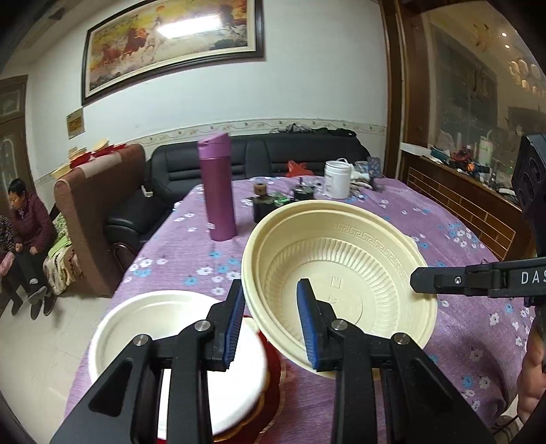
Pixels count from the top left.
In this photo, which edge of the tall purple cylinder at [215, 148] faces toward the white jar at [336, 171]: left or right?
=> right
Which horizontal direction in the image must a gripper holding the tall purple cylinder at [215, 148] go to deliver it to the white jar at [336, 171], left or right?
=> right
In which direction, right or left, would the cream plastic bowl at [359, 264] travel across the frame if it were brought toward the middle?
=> left
